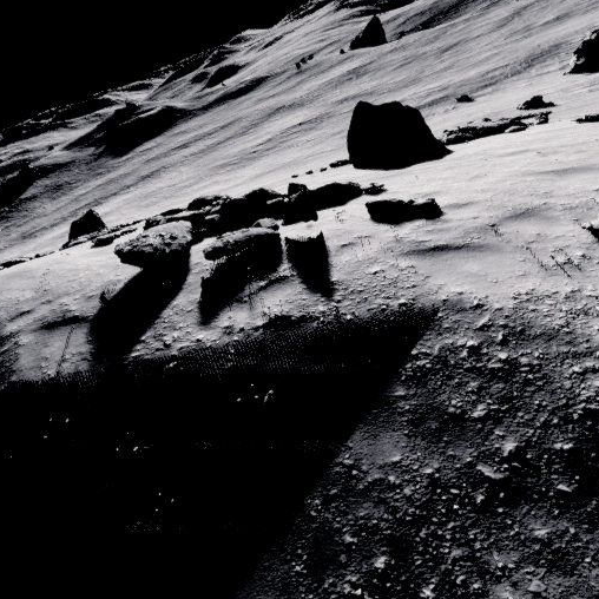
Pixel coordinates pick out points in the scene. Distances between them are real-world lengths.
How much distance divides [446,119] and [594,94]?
35.2 ft

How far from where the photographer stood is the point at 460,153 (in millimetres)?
11441

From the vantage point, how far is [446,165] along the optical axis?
10.0 m

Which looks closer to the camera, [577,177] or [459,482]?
[459,482]

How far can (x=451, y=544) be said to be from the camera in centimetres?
268

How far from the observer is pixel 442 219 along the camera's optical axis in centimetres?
622

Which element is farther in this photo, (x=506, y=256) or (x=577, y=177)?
(x=577, y=177)

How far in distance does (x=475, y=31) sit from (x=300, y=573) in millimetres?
82490

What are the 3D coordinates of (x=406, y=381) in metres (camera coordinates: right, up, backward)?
(1.05, -0.80, -3.67)

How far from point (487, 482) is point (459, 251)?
312 centimetres

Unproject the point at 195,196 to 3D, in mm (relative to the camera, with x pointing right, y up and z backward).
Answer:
(-10598, 10543, -38613)

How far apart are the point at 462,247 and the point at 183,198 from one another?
38832mm

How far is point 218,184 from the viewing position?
4105 centimetres

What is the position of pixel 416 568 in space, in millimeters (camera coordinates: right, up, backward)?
(828, -1893, -2648)

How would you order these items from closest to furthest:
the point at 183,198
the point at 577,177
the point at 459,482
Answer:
1. the point at 459,482
2. the point at 577,177
3. the point at 183,198

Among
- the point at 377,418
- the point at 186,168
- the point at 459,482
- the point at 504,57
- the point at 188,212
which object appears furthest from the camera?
the point at 186,168

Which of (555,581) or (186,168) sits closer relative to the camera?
(555,581)

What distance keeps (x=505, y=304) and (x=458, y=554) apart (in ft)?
7.80

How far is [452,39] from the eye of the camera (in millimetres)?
65539

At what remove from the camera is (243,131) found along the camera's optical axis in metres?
70.4

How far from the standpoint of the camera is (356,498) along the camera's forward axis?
10.2 feet

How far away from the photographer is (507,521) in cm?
265

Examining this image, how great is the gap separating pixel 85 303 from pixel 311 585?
5677mm
